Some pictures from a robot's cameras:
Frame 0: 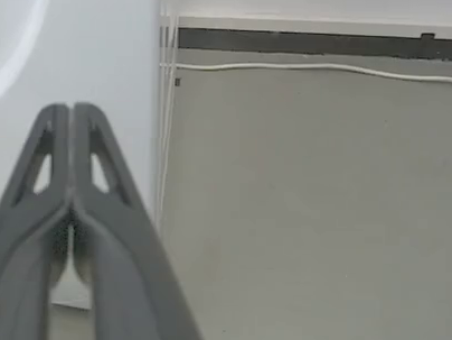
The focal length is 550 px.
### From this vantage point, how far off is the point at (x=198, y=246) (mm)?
705 mm

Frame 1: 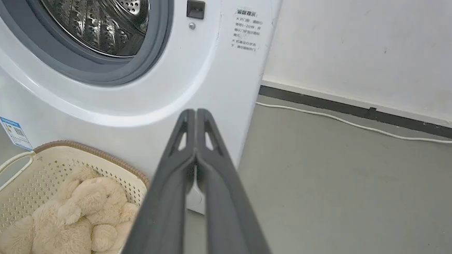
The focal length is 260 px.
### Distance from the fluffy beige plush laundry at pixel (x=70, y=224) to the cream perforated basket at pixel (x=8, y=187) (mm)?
157 mm

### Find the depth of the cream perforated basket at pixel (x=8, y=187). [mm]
455 mm

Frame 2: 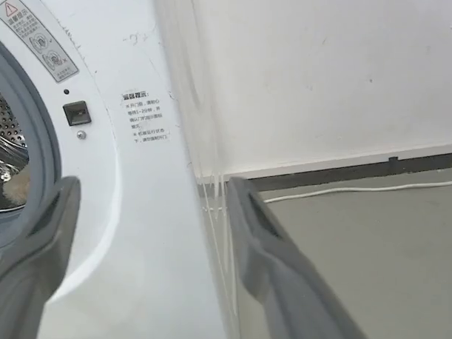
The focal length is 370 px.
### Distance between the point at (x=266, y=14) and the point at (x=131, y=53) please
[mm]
562 mm

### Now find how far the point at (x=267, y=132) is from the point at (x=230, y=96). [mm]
126 mm

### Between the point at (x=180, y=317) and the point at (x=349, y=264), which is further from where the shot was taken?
the point at (x=349, y=264)

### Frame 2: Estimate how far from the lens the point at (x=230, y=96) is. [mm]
851 mm

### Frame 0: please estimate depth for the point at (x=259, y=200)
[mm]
766 mm

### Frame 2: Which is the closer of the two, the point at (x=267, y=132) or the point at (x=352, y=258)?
the point at (x=352, y=258)

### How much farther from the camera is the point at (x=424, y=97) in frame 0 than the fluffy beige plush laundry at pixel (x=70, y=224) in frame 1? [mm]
490 mm

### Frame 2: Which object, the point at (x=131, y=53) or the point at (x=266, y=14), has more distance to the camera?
the point at (x=266, y=14)

